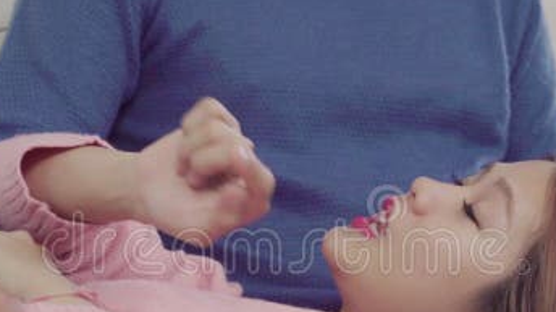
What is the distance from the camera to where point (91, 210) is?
1.06 meters

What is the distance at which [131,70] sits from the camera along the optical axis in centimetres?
136

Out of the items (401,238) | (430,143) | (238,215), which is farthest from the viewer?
(430,143)

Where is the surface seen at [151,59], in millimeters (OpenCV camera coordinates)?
(-134, -102, 1377)

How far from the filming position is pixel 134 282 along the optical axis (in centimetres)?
113

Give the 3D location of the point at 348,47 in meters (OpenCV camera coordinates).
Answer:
(0.08, -0.12, 1.42)

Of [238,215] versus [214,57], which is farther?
[214,57]

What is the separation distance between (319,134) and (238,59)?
118 mm

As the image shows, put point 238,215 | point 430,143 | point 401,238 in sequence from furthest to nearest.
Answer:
point 430,143
point 401,238
point 238,215

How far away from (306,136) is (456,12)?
0.25 m

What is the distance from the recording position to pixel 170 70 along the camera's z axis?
137 cm

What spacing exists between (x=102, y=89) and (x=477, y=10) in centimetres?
47

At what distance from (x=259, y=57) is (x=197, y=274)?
0.26m

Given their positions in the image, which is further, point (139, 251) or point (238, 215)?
point (139, 251)

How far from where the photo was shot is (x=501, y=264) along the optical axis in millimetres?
1186

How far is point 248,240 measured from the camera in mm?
1340

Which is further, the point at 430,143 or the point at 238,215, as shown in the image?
the point at 430,143

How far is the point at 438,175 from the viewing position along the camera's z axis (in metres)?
1.43

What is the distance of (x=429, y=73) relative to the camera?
1450mm

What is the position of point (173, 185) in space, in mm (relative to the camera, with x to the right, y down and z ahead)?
(-77, 22, 962)

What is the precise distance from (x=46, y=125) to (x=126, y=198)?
0.27m

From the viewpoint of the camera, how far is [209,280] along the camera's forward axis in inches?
49.1

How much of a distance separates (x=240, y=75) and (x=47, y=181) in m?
0.32
